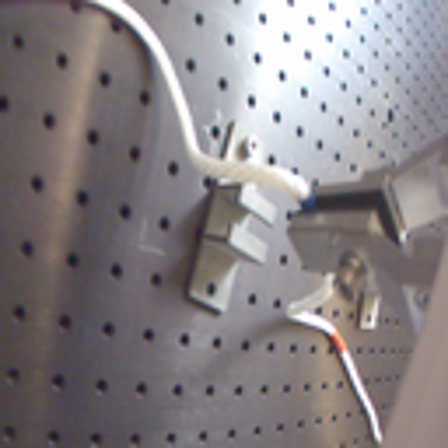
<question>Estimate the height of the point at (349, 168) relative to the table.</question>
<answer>0.0 cm</answer>
